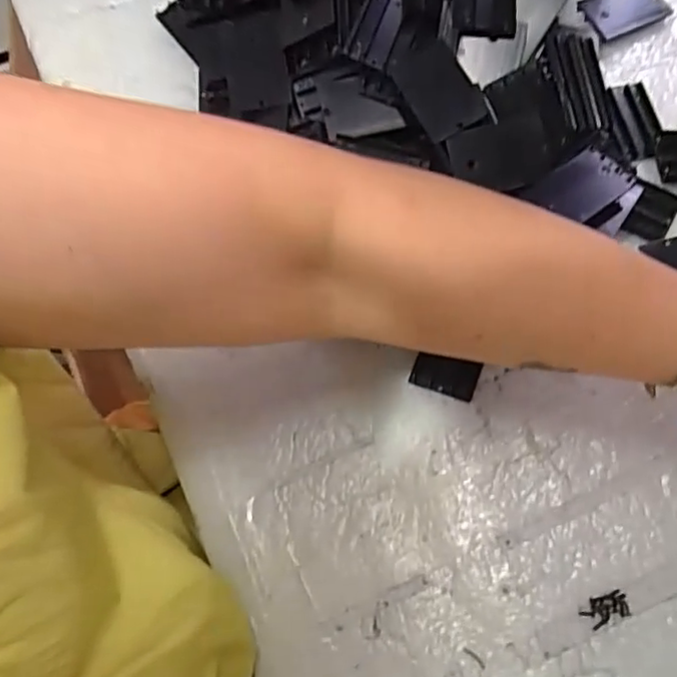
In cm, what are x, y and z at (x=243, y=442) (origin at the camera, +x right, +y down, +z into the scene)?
(-4.7, 5.7, 32.8)

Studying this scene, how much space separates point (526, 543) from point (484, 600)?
0.036m

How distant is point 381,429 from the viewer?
321 millimetres

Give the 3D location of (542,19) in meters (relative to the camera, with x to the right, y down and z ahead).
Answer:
(0.119, -0.179, 0.347)

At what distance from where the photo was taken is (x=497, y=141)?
338 mm

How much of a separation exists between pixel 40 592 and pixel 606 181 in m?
0.318

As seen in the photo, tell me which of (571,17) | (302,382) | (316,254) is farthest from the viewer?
(571,17)

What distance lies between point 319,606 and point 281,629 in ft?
0.068

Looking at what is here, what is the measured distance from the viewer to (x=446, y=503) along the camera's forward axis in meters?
0.299

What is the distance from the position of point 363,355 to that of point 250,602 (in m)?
0.138

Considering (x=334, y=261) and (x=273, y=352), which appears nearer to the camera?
(x=334, y=261)

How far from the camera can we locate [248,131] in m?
0.215

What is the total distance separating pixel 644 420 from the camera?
29.9cm

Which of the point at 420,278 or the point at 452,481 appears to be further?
the point at 452,481

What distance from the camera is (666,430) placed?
29.6cm

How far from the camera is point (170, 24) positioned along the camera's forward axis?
17.09 inches

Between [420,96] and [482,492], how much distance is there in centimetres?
22.6

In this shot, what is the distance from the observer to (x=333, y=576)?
0.293 metres

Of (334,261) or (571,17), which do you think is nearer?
(334,261)

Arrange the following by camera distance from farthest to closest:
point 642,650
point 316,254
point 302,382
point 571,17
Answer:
1. point 571,17
2. point 302,382
3. point 642,650
4. point 316,254

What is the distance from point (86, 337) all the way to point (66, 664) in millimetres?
97

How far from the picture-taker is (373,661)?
0.905ft

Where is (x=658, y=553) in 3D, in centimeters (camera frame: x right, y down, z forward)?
(16.4, 11.0, 27.2)
